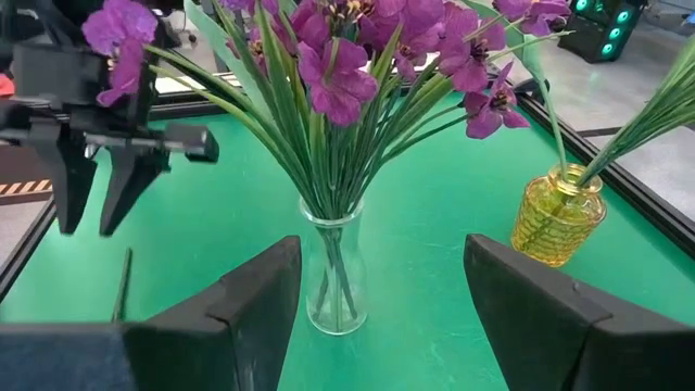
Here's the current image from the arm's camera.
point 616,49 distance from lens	2749mm.
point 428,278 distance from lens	364mm.
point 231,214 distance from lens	439mm.
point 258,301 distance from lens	69mm.
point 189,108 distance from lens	617mm.
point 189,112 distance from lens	620mm.
